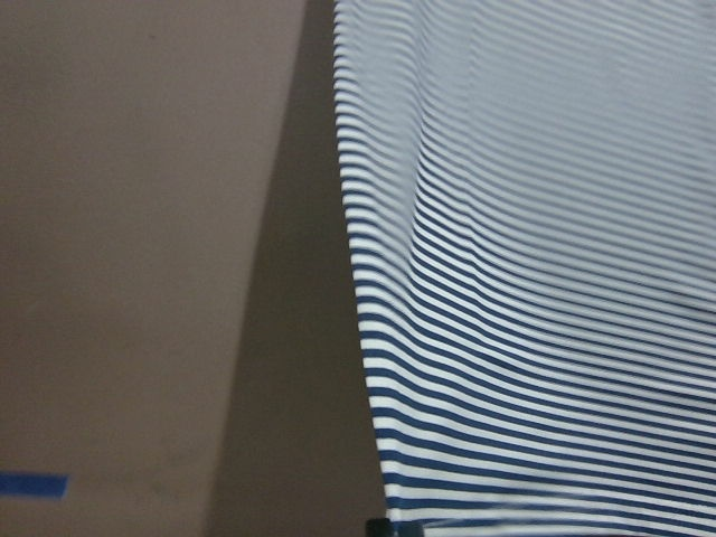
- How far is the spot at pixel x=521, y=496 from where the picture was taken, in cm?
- It's about 18.8 centimetres away.
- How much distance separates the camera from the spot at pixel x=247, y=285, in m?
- 0.219 metres.
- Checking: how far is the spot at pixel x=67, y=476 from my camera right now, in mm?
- I'd say 197 millimetres.
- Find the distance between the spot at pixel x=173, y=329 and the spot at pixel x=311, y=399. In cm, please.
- About 6.3 centimetres.
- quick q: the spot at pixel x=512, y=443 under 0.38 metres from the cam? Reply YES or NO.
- YES
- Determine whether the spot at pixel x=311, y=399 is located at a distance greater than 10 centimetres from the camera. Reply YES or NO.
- YES
